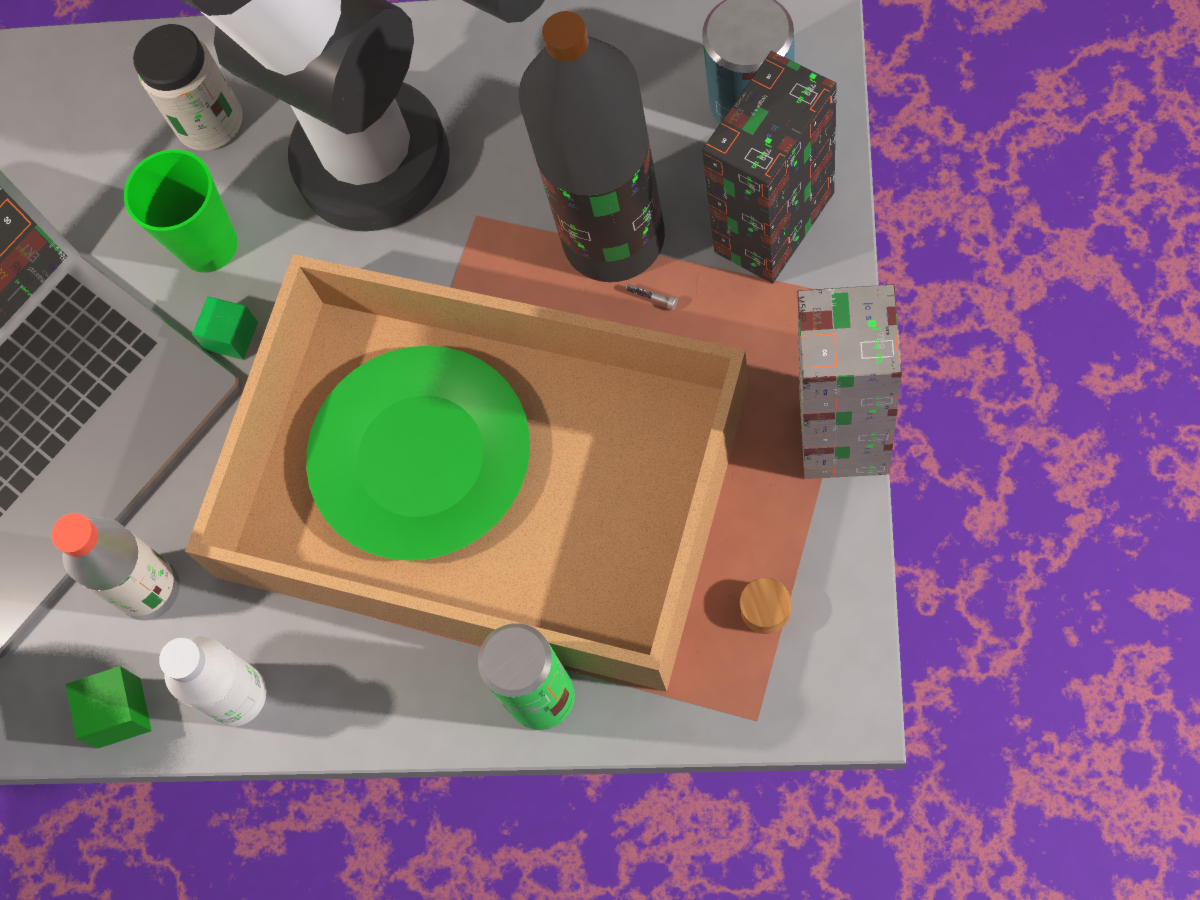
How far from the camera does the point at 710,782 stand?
2236 millimetres

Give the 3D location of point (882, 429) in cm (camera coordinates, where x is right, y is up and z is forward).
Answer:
(20.8, 1.5, 128.7)

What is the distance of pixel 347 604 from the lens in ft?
4.502

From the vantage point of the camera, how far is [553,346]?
143.6cm

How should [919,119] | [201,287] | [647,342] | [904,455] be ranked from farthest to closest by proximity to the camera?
[919,119] > [904,455] > [201,287] > [647,342]

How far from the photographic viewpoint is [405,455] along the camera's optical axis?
4.692ft

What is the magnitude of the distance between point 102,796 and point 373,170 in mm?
1196

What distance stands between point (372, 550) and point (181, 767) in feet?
0.738

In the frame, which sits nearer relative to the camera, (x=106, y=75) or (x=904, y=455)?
(x=106, y=75)

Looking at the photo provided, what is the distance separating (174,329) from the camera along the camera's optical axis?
1.489m

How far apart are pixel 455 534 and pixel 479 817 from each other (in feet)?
3.132

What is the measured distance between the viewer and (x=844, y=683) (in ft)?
4.374

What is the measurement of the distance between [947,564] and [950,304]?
14.71 inches

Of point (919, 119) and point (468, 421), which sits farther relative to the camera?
point (919, 119)

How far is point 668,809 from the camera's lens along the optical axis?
2.231 metres

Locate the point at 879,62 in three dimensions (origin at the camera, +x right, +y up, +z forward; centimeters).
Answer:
(40.9, 56.7, 256.0)

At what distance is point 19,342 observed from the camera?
1.501 metres
